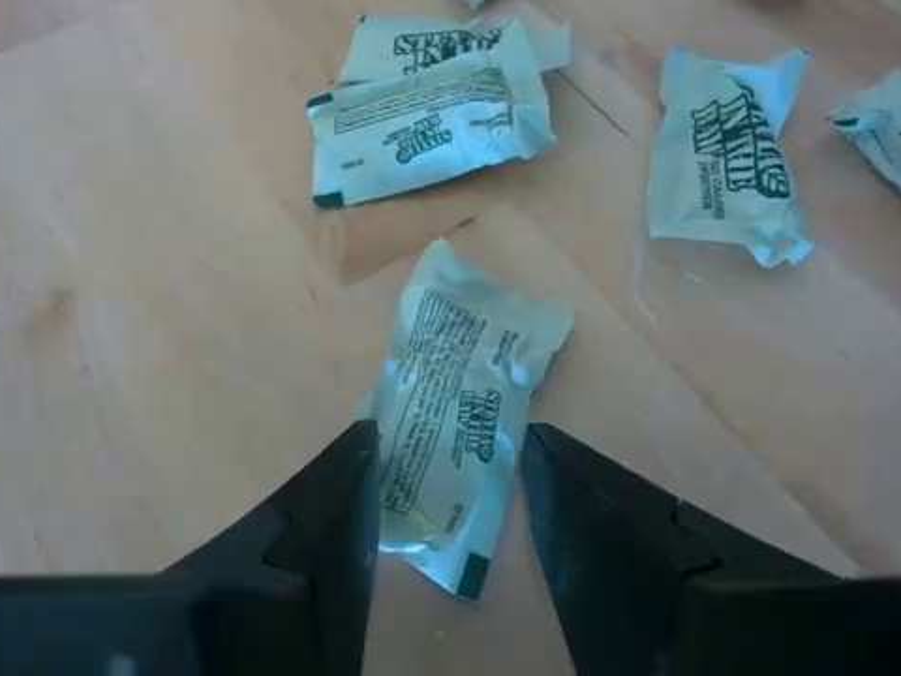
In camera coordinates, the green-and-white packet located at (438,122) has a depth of 5.3 inches.
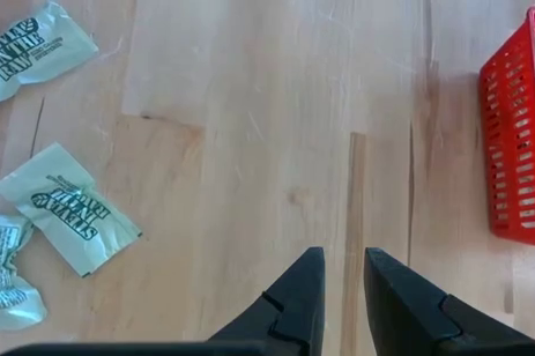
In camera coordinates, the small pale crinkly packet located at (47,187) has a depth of 6.8 inches.
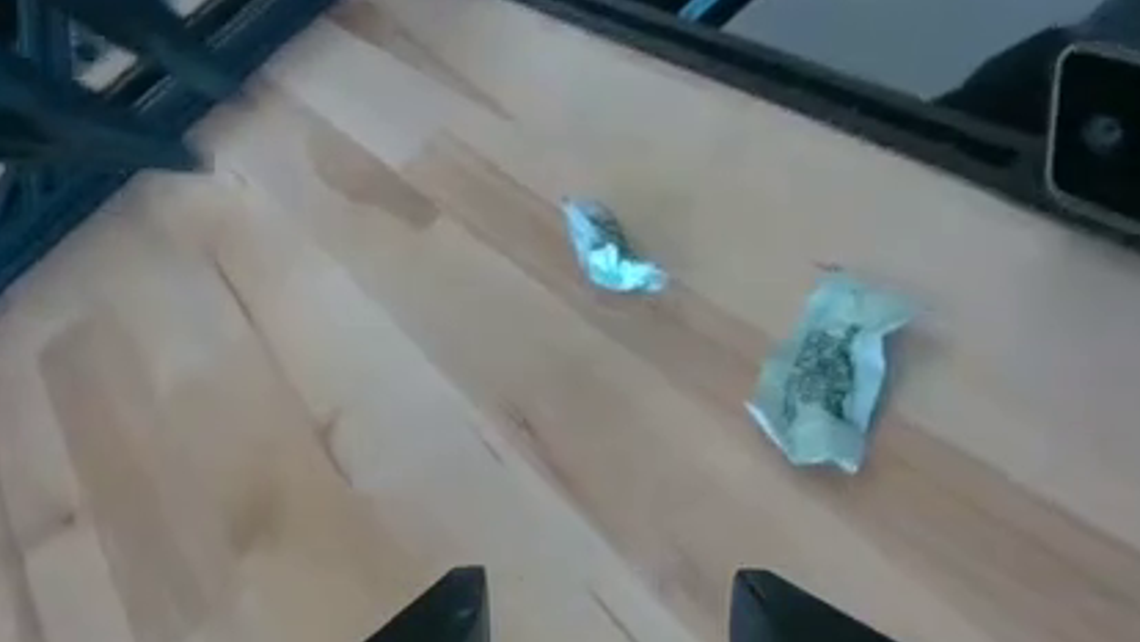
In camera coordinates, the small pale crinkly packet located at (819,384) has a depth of 8.7 inches.
